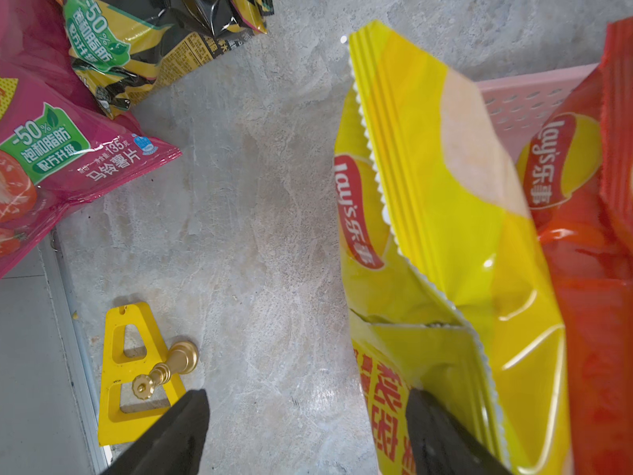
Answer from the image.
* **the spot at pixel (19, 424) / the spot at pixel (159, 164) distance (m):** 0.28
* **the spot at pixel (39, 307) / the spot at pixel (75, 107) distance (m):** 0.21
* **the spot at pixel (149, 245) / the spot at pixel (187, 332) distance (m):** 0.09
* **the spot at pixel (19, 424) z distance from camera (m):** 0.24
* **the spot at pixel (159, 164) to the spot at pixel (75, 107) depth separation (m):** 0.04
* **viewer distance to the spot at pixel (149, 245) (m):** 0.27
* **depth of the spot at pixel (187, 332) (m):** 0.27
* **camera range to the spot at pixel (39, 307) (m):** 0.28
